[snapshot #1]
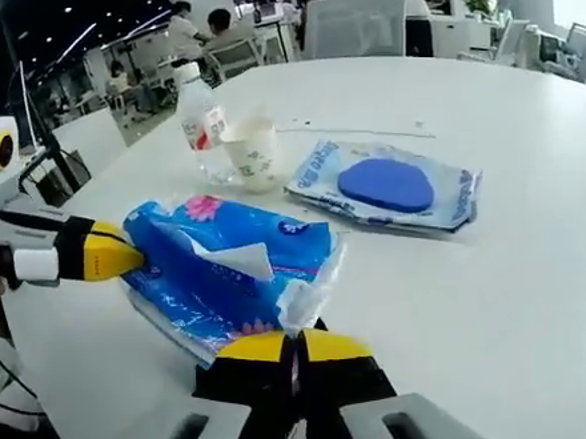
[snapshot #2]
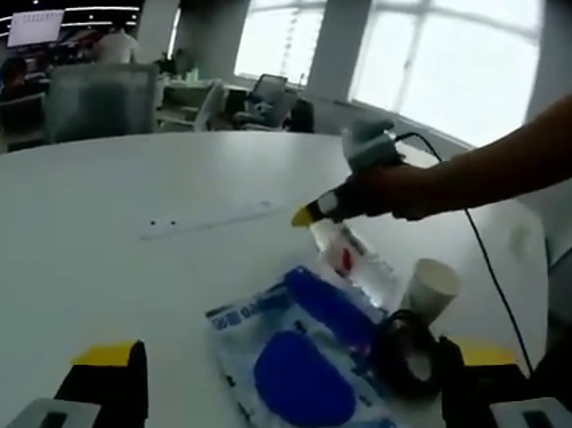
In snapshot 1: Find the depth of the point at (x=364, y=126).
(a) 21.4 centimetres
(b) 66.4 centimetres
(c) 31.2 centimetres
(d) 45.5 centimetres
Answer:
(d) 45.5 centimetres
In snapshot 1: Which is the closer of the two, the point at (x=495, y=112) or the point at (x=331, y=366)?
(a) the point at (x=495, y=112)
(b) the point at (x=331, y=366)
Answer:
(b) the point at (x=331, y=366)
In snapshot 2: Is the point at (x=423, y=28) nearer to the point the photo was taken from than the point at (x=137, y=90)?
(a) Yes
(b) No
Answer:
(b) No
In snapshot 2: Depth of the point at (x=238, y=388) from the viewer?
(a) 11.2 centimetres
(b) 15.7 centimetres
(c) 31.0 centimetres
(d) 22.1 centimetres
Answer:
(d) 22.1 centimetres
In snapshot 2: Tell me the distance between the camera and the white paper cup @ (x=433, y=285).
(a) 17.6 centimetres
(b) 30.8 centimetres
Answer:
(b) 30.8 centimetres
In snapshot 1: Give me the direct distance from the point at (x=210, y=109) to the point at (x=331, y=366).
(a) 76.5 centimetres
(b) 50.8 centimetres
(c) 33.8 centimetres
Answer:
(c) 33.8 centimetres
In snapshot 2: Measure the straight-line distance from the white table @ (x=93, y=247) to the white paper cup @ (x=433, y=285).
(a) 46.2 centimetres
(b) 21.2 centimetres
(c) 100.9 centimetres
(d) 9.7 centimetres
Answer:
(a) 46.2 centimetres
